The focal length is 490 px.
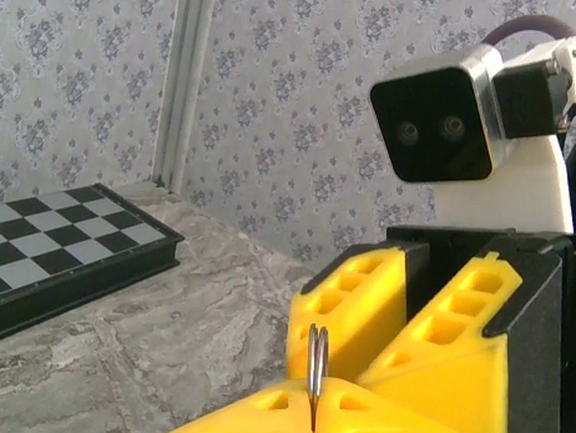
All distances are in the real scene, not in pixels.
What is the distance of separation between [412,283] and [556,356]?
52 mm

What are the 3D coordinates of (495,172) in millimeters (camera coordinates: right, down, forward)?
(75, -16, 175)

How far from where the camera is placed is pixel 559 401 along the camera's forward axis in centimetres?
13.9

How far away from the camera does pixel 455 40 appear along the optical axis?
2.124ft

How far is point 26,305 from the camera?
48.9 cm

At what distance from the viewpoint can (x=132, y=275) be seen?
60.3 centimetres

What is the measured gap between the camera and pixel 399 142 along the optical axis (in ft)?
0.60

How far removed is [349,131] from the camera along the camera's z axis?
0.75 metres

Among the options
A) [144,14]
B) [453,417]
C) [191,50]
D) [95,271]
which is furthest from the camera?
[191,50]

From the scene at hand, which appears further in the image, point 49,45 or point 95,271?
point 49,45

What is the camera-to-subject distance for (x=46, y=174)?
0.72 metres

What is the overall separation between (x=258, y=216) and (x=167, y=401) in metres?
0.45

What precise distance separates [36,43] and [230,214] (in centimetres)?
41.0

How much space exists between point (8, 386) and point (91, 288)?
143 millimetres

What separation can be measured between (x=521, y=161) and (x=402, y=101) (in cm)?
4.7

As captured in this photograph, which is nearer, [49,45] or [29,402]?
[29,402]

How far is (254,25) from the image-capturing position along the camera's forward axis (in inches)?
30.83

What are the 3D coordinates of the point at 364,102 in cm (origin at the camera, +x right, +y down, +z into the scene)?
(11.5, -16.9, 72.9)

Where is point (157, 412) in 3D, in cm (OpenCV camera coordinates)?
(-11.9, 18.0, 44.8)

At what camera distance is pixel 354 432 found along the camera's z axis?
0.228 feet

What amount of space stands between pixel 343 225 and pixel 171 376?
0.40m

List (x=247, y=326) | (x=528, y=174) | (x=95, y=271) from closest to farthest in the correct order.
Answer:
(x=528, y=174) < (x=95, y=271) < (x=247, y=326)
